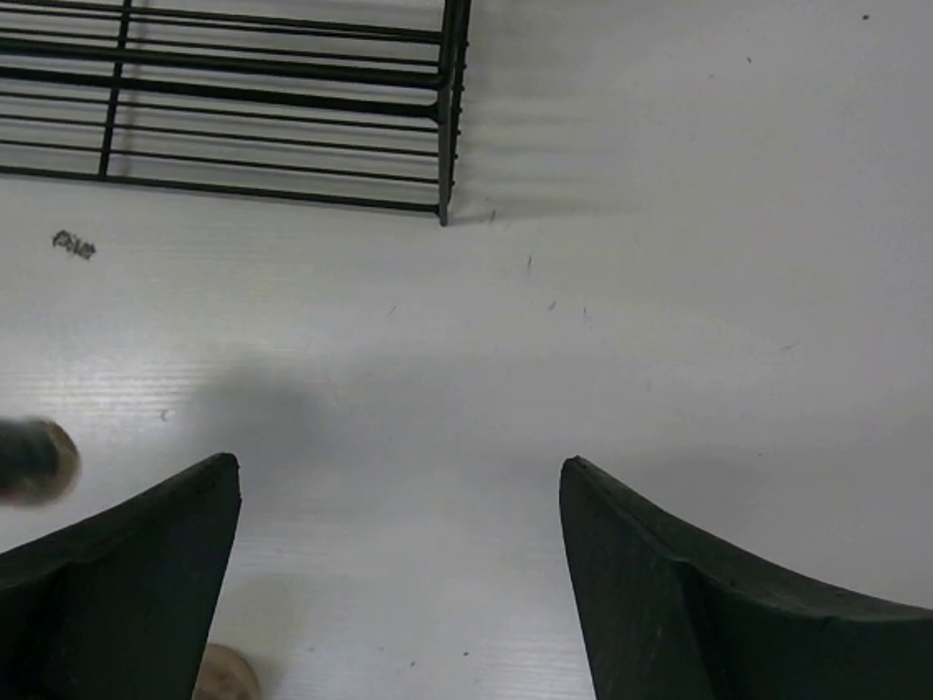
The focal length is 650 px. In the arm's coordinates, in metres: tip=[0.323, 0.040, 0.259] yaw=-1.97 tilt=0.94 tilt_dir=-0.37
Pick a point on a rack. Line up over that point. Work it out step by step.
Rack: pixel (45, 81)
Going straight down, the gripper lands at: (434, 448)
Offset right in the image ≈ -0.244 m
Offset up in the image ≈ 0.228 m
Image right, in the arm's axes = (cos(yaw), sin(yaw)) = (cos(-1.97), sin(-1.97)) = (-0.389, -0.921)
Image up, in the arm's axes = (-sin(yaw), cos(yaw)) = (0.921, -0.389)
Move = offset right × image right + offset up × image up = -0.244 × (-0.389, -0.921) + 0.228 × (0.921, -0.389) = (0.305, 0.136) m
New position = tip + move = (0.323, 0.040) + (0.305, 0.136) = (0.628, 0.176) m
Length of the move = √(0.305² + 0.136²) = 0.334 m
Lined up before the move (within 0.02 m)? 0.334 ≥ 0.02, so no
